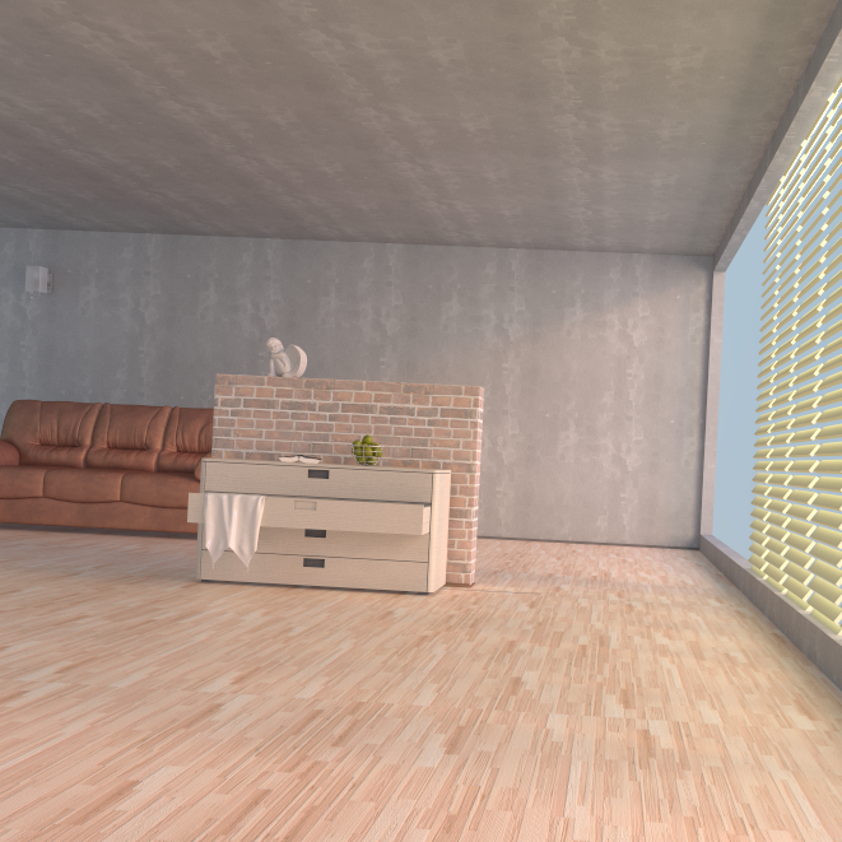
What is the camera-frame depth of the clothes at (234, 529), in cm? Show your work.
Edges: (244, 494), (244, 566)
True span across the view: about 34.0 cm
Span in the image = 566 - 494 = 72 px
Focal length: about 1130 px
Distance from the camera = focal length * true span / span in the image = 1130 * 34.0 / 72 = 533.6 cm
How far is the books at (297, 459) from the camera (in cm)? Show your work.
Edges: (278, 457), (321, 460)
True span across the view: about 22.0 cm
Span in the image = sqrt((321 - 278)^2 + (460 - 457)^2) = 43 px
Distance from the camera = focal length * true span / span in the image = 1130 * 22.0 / 43 = 578.1 cm
